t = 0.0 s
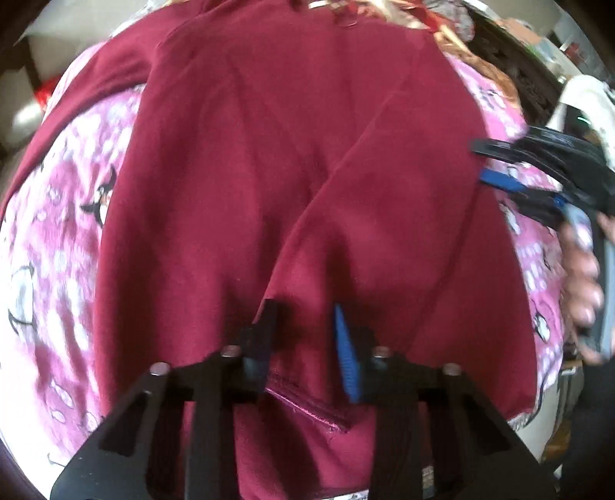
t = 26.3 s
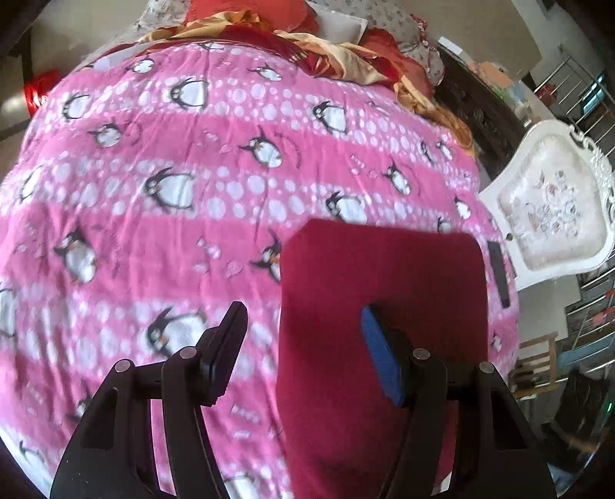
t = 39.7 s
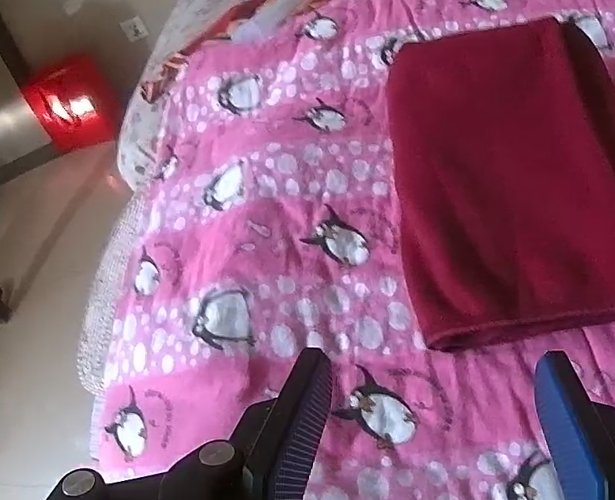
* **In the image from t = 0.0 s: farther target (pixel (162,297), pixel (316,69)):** pixel (316,69)
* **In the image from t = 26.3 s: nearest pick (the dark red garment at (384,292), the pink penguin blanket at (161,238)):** the dark red garment
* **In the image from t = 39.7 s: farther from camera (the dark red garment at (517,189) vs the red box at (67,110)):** the red box
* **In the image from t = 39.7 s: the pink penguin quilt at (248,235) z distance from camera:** 38.8 centimeters
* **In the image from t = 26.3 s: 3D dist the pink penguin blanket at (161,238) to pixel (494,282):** 53.5 centimeters
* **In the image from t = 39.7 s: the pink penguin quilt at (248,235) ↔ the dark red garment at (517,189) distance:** 20.8 centimeters
